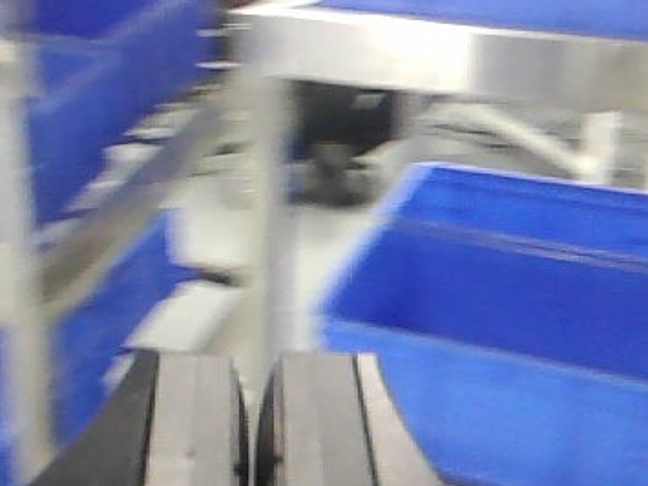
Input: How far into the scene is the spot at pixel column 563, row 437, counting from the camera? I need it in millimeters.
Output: 974
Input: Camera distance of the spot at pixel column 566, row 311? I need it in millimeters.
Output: 1229
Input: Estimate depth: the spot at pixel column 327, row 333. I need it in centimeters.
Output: 105.2
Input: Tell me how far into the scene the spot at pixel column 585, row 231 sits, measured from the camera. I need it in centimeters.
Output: 128.9
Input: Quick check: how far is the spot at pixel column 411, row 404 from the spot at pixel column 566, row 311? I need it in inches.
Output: 12.0
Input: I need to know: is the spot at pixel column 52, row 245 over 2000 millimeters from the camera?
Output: No.
